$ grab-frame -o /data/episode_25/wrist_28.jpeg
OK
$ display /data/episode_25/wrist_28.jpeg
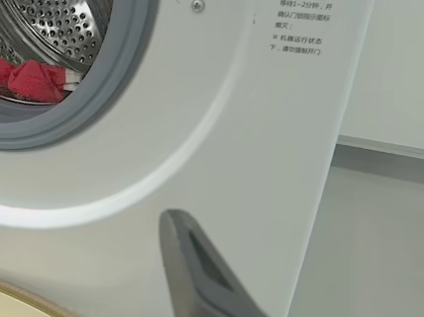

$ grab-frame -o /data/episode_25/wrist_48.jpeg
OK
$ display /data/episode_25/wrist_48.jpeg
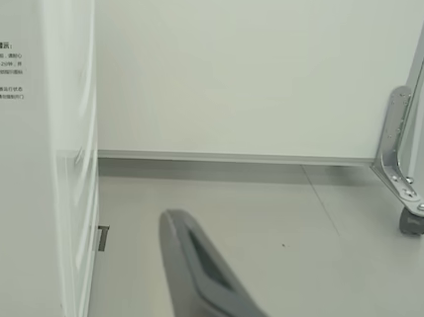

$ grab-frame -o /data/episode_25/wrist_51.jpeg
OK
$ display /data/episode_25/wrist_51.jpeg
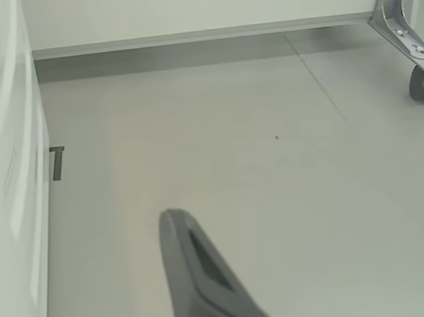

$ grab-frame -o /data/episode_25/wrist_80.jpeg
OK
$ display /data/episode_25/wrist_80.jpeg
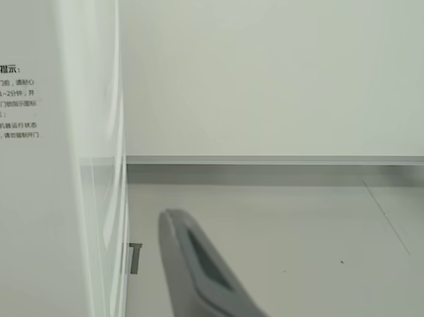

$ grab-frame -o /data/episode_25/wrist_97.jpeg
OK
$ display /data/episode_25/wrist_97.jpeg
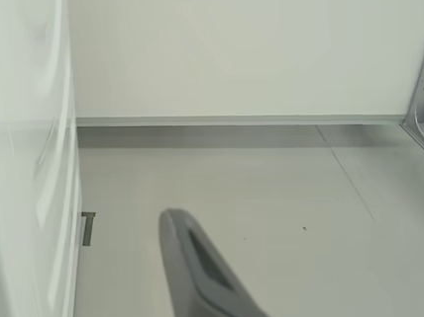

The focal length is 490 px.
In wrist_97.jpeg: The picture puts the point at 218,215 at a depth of 0.763 metres.
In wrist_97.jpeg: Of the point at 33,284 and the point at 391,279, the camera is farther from the point at 391,279.
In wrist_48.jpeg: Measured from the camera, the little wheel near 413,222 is 0.975 metres away.
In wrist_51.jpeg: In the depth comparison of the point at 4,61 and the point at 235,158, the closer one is the point at 4,61.
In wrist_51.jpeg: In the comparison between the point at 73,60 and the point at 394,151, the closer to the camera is the point at 394,151.
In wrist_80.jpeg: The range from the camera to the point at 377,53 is 0.881 metres.
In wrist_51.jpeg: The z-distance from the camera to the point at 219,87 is 0.830 metres.
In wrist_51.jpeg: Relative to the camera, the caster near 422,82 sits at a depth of 0.809 metres.
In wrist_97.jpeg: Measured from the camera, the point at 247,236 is 0.730 metres away.
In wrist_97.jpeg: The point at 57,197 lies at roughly 0.409 metres from the camera.
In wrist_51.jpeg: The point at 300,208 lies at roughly 0.632 metres from the camera.
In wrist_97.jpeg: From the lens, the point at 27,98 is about 0.286 metres away.
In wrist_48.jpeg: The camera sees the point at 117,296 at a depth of 0.718 metres.
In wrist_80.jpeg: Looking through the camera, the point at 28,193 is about 0.270 metres away.
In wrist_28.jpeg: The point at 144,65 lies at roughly 0.343 metres from the camera.
